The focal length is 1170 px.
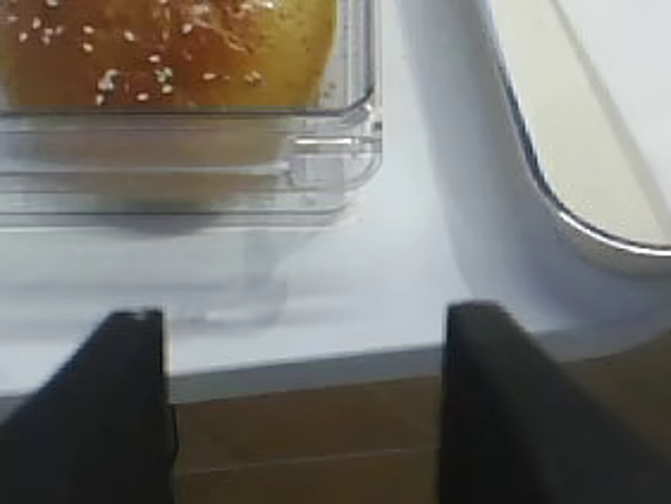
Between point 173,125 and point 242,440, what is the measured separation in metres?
0.875

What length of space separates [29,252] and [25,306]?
0.052ft

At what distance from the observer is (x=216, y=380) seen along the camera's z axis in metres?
0.287

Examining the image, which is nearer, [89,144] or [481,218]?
[89,144]

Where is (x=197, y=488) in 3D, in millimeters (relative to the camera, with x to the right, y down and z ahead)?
(-128, 216, 1091)

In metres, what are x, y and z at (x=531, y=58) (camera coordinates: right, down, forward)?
(0.054, -0.054, 0.325)

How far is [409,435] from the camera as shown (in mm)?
1110

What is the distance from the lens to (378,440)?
110.9 centimetres

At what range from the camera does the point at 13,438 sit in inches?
3.53

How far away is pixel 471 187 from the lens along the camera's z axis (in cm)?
30.6

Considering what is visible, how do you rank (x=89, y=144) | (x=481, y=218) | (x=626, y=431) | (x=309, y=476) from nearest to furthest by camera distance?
(x=626, y=431) < (x=89, y=144) < (x=481, y=218) < (x=309, y=476)

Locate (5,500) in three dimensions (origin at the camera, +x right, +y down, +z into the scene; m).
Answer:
(-0.022, 0.017, 0.080)

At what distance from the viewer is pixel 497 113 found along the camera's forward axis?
317 mm

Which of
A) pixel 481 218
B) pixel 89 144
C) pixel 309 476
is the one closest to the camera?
pixel 89 144

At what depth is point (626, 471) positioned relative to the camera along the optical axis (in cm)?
8.6

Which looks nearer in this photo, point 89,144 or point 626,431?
point 626,431

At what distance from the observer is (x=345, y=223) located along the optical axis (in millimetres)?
302

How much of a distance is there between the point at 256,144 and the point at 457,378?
16.2 cm

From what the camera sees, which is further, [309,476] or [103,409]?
[309,476]

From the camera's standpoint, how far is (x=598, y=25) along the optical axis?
33.0cm

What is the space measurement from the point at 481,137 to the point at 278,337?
79 mm

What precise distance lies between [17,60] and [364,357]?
0.115 m

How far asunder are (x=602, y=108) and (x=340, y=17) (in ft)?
0.257
